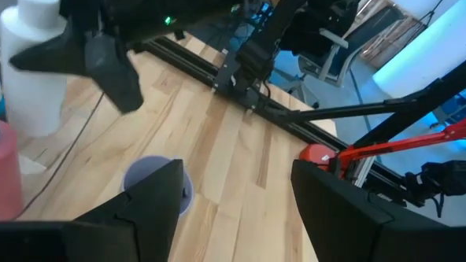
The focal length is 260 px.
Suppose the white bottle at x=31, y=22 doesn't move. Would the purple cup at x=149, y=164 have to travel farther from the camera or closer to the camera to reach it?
closer

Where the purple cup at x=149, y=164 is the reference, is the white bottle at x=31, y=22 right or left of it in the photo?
left

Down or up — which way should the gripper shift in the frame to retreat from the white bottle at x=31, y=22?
down

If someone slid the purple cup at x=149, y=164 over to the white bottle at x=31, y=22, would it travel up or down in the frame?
up

